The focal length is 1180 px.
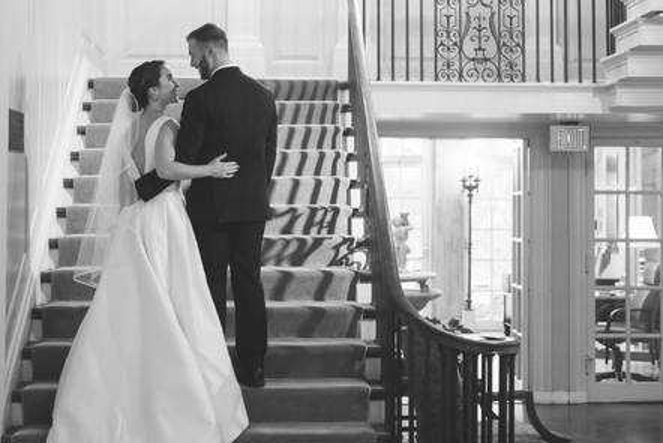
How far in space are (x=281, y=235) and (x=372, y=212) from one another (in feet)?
3.65

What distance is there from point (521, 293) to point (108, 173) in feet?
17.8

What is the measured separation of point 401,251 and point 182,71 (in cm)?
402

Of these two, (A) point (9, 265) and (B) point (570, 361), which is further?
(B) point (570, 361)

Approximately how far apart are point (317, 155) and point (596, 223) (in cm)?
344

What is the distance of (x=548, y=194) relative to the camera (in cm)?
995

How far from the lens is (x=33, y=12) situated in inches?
236

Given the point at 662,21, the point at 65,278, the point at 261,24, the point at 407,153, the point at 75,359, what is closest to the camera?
the point at 75,359

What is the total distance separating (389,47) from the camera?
10013 millimetres

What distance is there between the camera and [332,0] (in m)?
9.42

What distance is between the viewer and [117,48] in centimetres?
910

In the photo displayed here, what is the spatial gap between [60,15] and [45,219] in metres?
1.31

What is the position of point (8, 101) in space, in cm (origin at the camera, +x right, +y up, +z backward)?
(-147, 54, -530)

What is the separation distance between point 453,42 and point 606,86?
1590 millimetres

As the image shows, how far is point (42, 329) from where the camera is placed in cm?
598

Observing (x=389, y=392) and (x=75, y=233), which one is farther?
(x=75, y=233)

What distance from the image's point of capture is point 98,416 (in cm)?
501

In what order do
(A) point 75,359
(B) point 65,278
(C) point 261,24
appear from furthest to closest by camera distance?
(C) point 261,24 > (B) point 65,278 > (A) point 75,359

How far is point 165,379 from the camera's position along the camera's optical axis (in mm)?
4975

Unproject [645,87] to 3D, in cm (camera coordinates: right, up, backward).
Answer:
(222, 95, -829)

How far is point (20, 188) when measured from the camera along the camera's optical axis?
562cm

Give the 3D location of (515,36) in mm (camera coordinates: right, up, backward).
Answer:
(1545, 1552, -9828)
